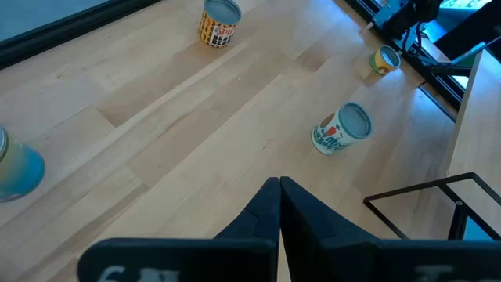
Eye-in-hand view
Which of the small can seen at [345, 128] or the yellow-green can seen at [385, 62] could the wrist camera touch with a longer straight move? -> The yellow-green can.
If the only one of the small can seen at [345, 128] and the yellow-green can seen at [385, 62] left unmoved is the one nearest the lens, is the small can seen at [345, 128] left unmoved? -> Yes.
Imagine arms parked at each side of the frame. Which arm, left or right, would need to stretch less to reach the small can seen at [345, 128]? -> Right.
